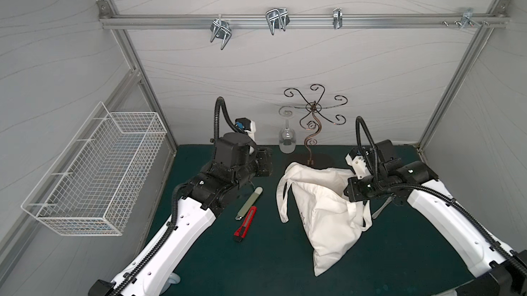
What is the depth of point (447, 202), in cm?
49.5
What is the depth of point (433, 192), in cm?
49.6
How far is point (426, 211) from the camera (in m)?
0.52
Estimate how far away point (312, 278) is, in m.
0.86
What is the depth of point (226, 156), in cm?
50.9
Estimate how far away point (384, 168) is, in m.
0.60
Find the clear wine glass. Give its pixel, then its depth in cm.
(286, 138), 96.7 cm
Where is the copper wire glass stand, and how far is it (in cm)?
(313, 118), 95.6 cm
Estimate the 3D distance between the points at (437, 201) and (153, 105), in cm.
105.2
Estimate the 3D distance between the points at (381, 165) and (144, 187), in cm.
61.0
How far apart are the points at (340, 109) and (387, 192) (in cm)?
43.1
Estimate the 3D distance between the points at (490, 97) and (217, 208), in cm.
94.2
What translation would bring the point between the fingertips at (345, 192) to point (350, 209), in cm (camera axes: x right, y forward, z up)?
-0.2, -7.6, -4.2
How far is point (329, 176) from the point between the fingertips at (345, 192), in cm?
9.3
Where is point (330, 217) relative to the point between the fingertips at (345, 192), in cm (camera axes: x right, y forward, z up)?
-3.8, 4.5, -8.6
